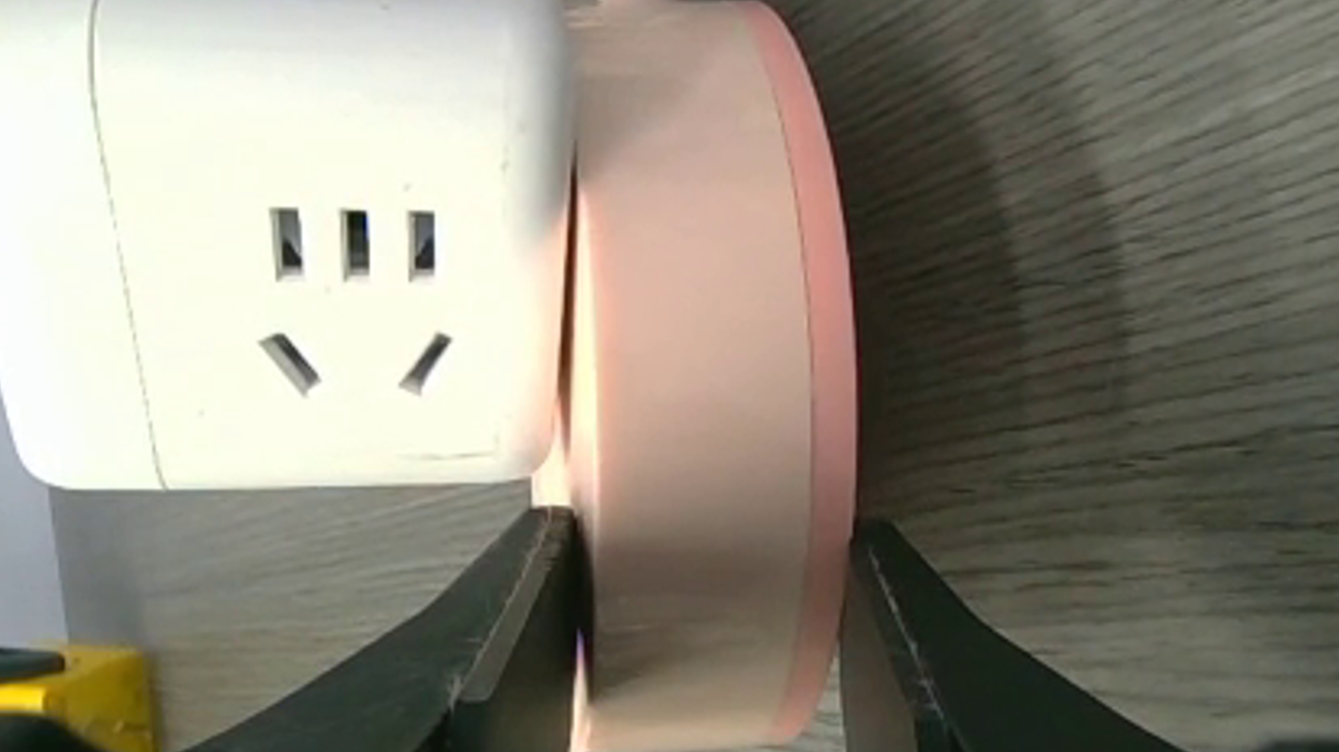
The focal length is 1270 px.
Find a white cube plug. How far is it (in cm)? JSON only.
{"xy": [283, 189], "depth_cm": 11.7}
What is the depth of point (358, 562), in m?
0.357
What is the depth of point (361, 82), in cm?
11.5
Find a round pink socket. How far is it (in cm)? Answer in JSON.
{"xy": [708, 367], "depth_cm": 12.7}
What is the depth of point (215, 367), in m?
0.127
